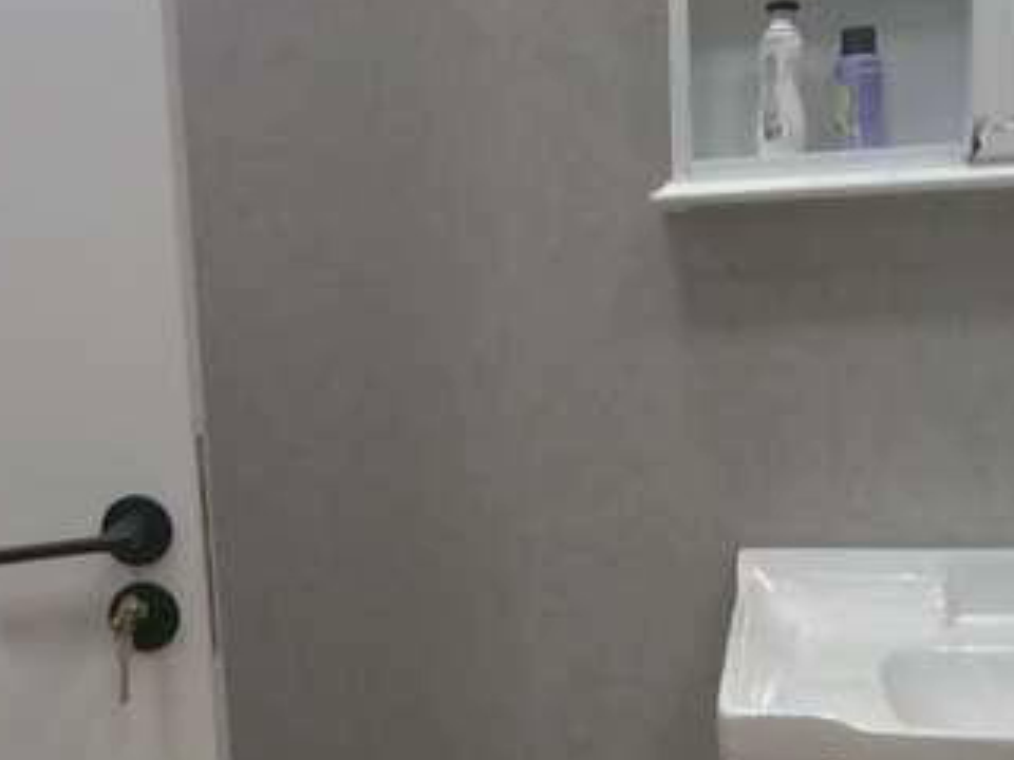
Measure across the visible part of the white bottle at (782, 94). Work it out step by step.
Physical size ~ 15.2 cm
Edges: (782, 1), (782, 156)
Size in the image = 156 - 1 = 155 px
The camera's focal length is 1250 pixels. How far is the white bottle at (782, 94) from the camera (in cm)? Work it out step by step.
Depth = focal length * physical size / size in the image = 1250 * 15.2 / 155 = 122.6 cm
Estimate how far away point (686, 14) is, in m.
1.198
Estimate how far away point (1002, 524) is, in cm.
129.5
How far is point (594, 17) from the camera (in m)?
1.310
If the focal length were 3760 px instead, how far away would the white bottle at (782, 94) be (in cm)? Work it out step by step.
Depth = focal length * physical size / size in the image = 3760 * 15.2 / 155 = 368.7 cm
